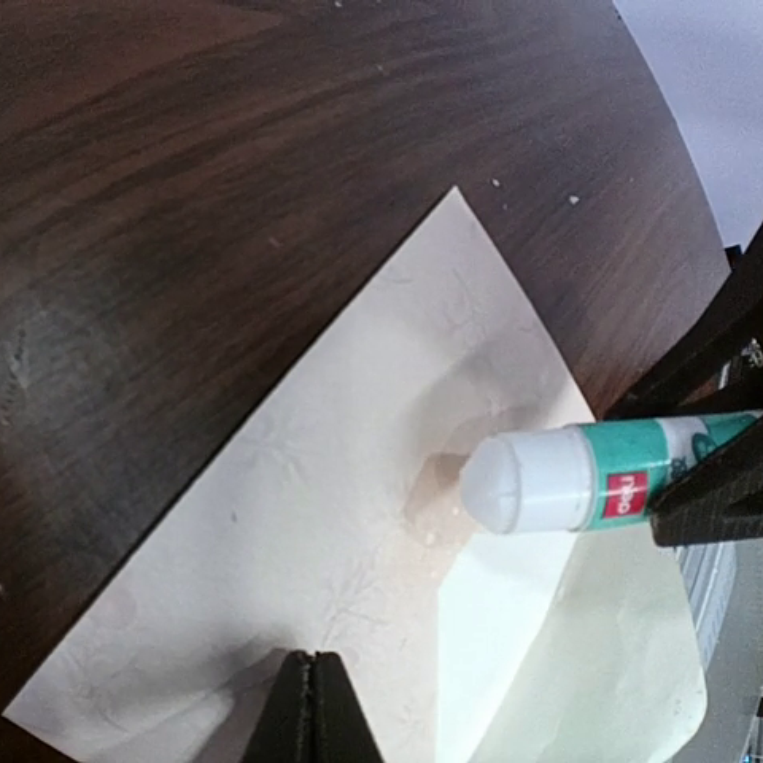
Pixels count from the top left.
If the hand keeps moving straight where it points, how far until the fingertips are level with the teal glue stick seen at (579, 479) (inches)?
0.6 inches

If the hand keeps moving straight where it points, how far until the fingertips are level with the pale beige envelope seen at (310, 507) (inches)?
0.8 inches

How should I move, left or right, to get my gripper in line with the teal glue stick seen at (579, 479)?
Right

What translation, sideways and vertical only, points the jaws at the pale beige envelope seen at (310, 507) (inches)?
0.0 inches to the left; 1.0 inches up

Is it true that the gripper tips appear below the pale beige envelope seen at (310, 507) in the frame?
Yes

